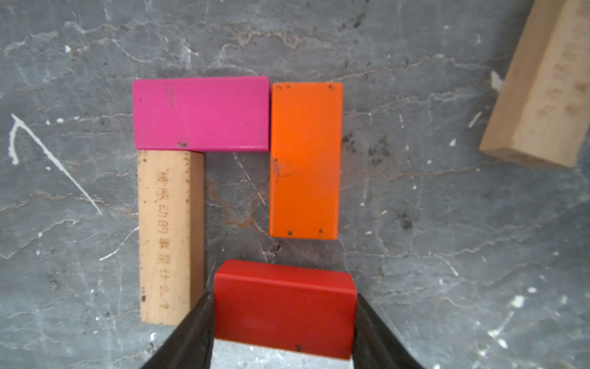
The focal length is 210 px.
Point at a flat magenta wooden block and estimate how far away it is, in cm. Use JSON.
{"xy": [202, 113], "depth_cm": 8.8}
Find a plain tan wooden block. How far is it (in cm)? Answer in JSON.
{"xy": [171, 233], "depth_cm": 9.2}
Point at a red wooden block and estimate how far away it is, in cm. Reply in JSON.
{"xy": [283, 316], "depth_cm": 8.6}
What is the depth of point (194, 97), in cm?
8.7
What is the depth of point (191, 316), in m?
0.07
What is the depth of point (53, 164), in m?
0.11
